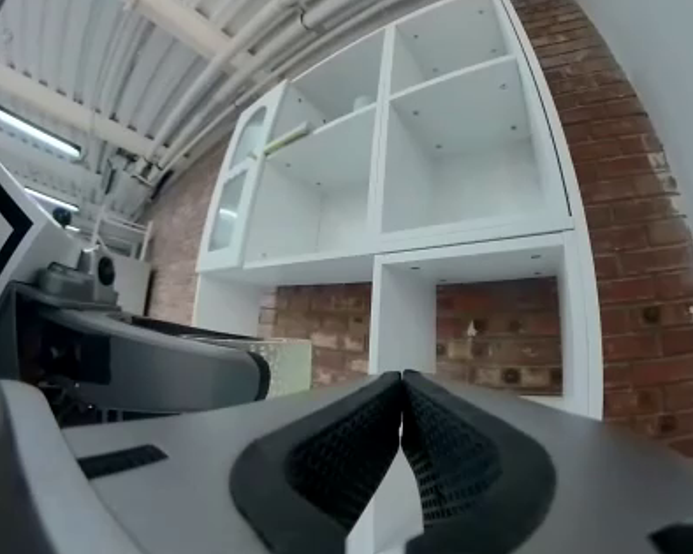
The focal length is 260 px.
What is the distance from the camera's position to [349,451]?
0.261 feet

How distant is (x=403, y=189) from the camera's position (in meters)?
0.47

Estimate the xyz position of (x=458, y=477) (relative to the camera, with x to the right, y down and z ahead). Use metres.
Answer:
(0.030, 0.063, 0.068)

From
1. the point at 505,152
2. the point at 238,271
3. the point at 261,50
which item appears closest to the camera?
the point at 505,152

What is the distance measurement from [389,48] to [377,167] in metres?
0.35

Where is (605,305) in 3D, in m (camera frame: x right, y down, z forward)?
(0.513, 0.081, 0.385)

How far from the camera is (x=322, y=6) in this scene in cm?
86.4

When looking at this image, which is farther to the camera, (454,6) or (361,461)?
(454,6)

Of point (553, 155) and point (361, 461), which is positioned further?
point (553, 155)

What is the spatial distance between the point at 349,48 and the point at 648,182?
2.806 feet

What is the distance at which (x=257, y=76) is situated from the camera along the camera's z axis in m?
1.32

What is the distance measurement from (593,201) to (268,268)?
0.76 metres

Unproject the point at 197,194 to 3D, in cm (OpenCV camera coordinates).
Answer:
(-121.9, -61.9, 201.9)

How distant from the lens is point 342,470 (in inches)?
3.01

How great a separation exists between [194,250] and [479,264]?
1.91 m

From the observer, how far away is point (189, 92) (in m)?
1.49

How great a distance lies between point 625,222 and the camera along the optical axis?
36.4 centimetres

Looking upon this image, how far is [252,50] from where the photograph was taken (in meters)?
1.21

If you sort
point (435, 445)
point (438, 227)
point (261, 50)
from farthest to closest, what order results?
point (261, 50), point (438, 227), point (435, 445)

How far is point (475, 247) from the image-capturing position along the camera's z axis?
0.30 metres

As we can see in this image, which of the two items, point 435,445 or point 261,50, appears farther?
point 261,50

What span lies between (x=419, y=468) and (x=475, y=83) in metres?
0.54

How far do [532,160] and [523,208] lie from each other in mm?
120
